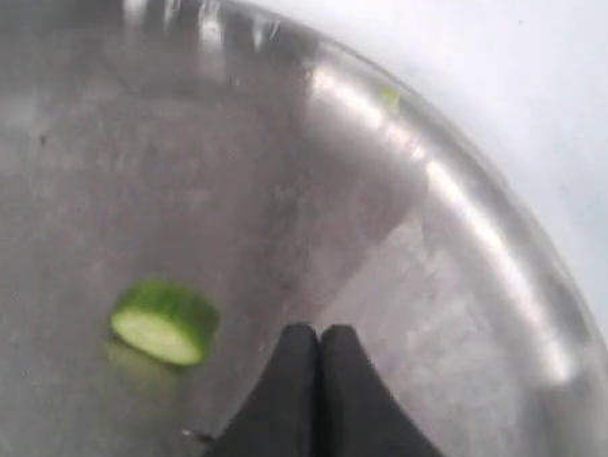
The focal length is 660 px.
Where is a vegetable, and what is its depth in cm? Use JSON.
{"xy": [160, 318], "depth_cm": 15.7}
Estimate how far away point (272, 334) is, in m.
0.192
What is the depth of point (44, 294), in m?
0.171
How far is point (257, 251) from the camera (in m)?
0.201
